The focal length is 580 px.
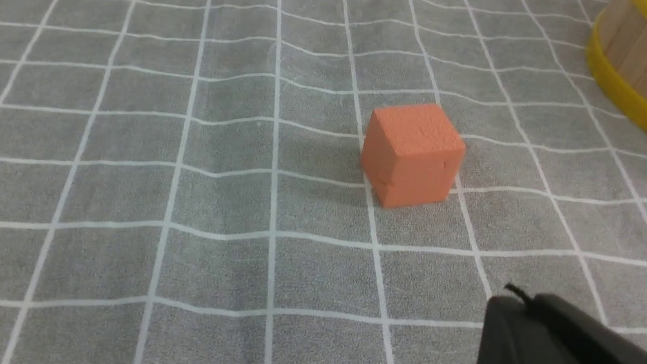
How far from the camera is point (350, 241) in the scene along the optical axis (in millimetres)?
268

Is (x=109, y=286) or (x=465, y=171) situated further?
(x=465, y=171)

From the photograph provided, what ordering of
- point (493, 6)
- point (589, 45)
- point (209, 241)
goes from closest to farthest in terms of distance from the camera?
point (209, 241) < point (589, 45) < point (493, 6)

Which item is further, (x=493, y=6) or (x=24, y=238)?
(x=493, y=6)

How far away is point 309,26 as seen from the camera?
0.40 metres

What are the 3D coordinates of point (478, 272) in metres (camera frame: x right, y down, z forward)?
(0.070, 0.041, 0.267)

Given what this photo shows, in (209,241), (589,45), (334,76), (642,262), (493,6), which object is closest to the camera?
(209,241)

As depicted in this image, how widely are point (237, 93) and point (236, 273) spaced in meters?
0.12

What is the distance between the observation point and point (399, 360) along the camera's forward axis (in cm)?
22.9

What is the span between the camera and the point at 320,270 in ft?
0.82

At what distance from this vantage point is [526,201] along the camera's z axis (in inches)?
11.95

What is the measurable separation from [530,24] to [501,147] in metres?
0.15

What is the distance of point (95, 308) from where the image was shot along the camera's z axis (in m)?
0.22

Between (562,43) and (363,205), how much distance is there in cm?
23.6

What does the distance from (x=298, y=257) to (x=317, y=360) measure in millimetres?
49

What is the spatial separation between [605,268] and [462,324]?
85 millimetres

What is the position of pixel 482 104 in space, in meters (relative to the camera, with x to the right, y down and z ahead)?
(0.097, -0.048, 0.363)

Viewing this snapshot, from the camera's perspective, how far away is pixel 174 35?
1.206ft

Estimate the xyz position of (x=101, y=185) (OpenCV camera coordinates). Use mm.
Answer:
(-104, 1, 268)

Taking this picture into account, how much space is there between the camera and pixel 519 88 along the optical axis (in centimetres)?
37.9

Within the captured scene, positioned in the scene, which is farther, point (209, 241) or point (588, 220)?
point (588, 220)

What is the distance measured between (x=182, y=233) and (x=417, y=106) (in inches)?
5.13

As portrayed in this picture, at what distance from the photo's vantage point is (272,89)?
1.091 ft
